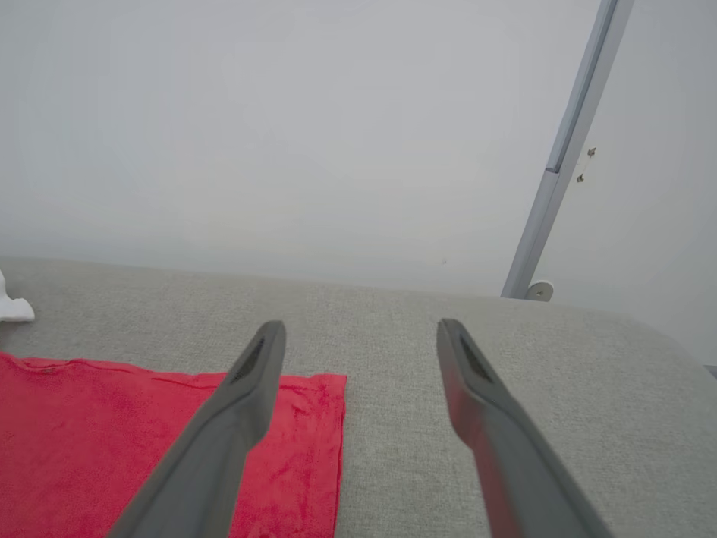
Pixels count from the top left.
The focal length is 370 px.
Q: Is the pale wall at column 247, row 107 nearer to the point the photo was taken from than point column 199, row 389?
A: no
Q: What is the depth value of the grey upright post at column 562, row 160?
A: ~544 millimetres
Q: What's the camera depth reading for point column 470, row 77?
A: ~454 millimetres
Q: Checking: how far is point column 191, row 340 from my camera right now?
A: ~310 millimetres
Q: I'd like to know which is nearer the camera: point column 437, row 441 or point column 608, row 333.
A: point column 437, row 441
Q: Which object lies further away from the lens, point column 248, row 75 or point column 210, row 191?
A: point column 210, row 191
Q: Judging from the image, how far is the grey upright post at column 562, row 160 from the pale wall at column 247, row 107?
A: ~448 millimetres
